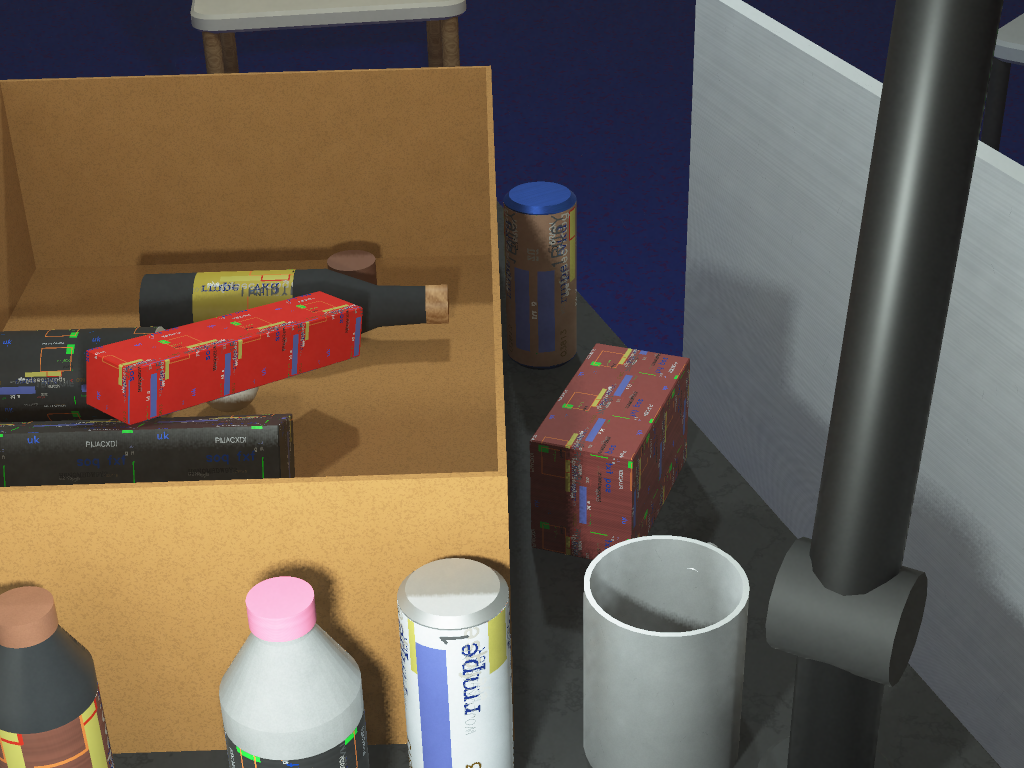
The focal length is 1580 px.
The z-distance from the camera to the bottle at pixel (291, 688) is 69 cm.
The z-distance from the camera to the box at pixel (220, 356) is 102 cm.
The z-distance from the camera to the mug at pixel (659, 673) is 77 cm.
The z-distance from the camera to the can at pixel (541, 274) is 115 cm.
